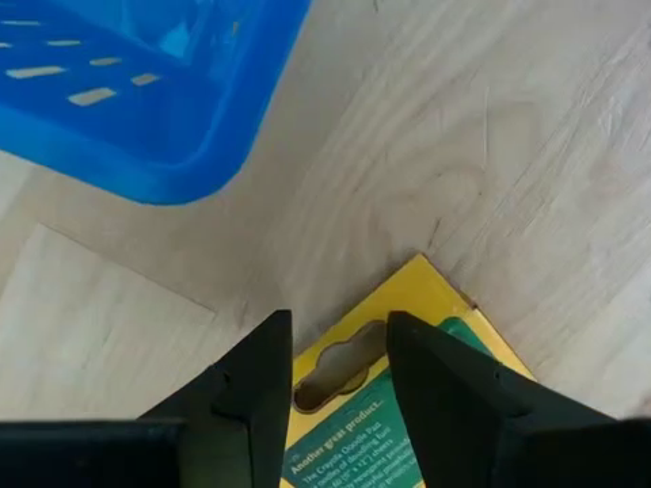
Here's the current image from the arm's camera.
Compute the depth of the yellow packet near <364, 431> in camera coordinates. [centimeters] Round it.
Looks like 12 centimeters.

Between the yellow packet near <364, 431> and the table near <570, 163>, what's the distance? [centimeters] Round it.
Around 9 centimeters, point to point.

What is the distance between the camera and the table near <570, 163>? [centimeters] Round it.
Looks like 11 centimeters.

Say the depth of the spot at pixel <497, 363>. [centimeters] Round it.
Estimated at 8 centimeters.

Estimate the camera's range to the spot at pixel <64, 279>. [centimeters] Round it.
I'd say 10 centimeters.

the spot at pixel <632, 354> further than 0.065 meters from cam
Yes.

